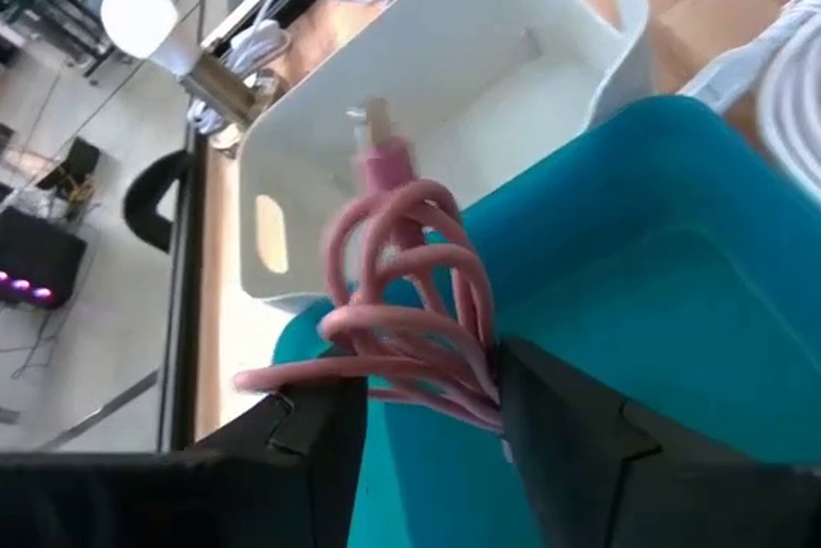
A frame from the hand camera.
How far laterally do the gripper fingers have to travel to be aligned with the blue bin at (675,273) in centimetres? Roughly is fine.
Right 10 cm
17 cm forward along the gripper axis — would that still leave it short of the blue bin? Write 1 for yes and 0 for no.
0
